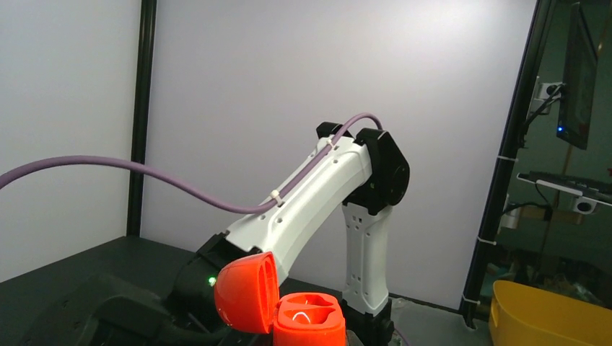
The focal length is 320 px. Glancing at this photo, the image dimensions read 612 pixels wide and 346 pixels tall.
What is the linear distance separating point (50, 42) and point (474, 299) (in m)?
1.17

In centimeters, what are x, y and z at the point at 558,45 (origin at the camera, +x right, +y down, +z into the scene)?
(55.1, -28.9, 68.5)

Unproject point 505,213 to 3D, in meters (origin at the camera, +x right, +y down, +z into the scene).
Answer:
(0.472, 0.090, 0.746)

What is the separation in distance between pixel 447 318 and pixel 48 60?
3.677ft

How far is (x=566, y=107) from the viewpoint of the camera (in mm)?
544

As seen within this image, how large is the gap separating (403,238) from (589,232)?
4.192ft

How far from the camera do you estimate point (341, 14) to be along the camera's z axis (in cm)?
80.1

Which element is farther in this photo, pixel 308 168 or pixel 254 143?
pixel 254 143

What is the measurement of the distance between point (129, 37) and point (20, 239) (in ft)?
1.94

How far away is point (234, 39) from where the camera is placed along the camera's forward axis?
34.68 inches

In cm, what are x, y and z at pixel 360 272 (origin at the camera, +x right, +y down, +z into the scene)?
(7.8, 14.6, 47.2)

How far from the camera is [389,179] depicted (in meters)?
0.40

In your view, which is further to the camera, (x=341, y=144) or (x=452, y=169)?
(x=452, y=169)

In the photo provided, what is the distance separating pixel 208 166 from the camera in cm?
95.5

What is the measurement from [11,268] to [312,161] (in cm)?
79.4

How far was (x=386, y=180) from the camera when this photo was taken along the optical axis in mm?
390

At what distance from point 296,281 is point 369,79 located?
57.5 cm

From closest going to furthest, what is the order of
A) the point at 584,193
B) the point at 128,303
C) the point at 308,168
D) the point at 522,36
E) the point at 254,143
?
the point at 128,303 < the point at 308,168 < the point at 584,193 < the point at 522,36 < the point at 254,143

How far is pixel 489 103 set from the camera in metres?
0.74

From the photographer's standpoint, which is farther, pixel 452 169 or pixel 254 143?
pixel 254 143

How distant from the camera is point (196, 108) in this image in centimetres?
93.9

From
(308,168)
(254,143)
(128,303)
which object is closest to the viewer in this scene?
(128,303)

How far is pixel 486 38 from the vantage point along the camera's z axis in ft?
2.38
